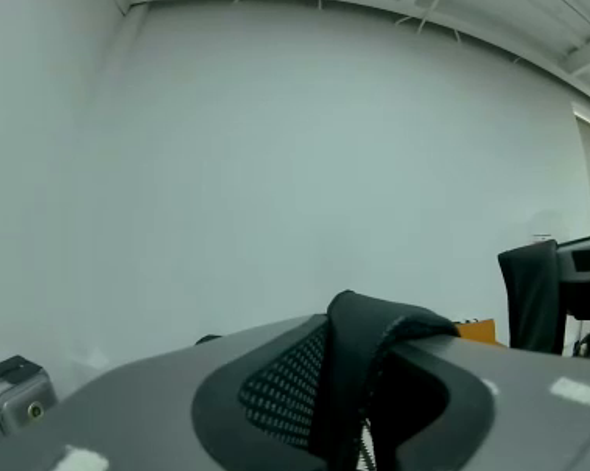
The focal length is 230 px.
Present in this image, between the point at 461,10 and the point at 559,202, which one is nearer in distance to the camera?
the point at 461,10

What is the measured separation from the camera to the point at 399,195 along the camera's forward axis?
121.0 cm

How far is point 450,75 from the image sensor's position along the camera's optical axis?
1196 mm

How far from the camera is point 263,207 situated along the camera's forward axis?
48.14 inches

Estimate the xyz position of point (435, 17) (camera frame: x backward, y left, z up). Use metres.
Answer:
(-1.044, -0.924, 1.547)

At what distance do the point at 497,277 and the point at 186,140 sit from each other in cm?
210.2

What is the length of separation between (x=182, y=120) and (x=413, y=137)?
1.360 meters

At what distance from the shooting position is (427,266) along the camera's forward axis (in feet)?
3.964

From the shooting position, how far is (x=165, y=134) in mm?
1224

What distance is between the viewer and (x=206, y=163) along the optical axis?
1226 mm

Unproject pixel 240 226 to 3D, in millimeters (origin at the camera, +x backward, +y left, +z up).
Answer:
(-1225, 281, 46)

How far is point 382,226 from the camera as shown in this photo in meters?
1.213

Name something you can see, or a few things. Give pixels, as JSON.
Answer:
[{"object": "black padded shoulder strap", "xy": [354, 378]}]

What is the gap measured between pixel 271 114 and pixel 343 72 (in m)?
0.527

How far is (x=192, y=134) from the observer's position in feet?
4.018

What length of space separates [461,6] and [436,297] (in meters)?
2.118
